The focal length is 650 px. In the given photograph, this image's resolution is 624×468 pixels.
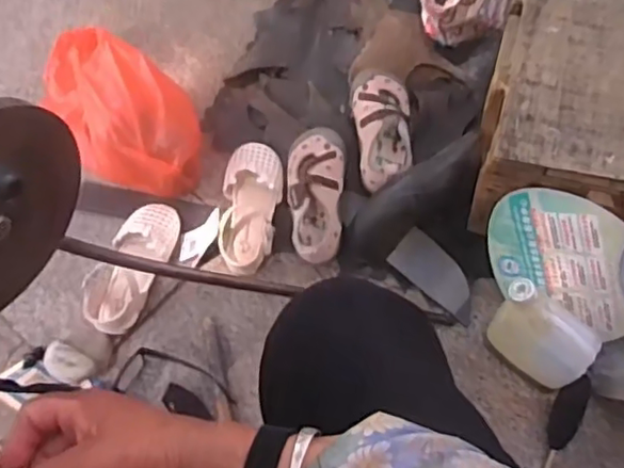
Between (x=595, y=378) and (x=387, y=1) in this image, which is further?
(x=387, y=1)

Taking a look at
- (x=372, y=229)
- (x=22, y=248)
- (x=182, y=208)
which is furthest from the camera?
(x=182, y=208)

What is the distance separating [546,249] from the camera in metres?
0.74

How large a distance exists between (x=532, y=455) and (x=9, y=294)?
60.3 cm

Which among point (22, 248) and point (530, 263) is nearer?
point (22, 248)

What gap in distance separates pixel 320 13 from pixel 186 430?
741 millimetres

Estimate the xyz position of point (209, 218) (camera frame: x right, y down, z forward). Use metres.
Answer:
(-0.138, -0.022, 0.912)

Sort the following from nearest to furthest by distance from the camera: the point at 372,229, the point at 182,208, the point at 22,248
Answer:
1. the point at 22,248
2. the point at 372,229
3. the point at 182,208

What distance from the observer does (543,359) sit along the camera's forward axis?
27.27 inches

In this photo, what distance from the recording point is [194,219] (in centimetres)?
92.5

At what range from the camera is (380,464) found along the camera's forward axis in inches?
14.37

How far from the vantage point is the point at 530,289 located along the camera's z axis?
66.4 cm

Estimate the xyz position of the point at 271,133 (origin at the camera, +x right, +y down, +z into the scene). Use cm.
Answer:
(-5.5, -14.2, 93.1)

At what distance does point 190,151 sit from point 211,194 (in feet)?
0.25

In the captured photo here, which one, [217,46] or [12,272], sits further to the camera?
[217,46]

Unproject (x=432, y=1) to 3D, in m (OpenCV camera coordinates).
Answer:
(0.159, -0.305, 0.842)

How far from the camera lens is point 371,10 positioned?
974mm

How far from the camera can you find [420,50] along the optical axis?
3.053 ft

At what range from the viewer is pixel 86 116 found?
36.44 inches

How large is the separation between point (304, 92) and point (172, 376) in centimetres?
42.8

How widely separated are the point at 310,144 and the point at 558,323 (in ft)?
1.30

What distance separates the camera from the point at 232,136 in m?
0.95

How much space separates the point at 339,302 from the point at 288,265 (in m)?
0.44
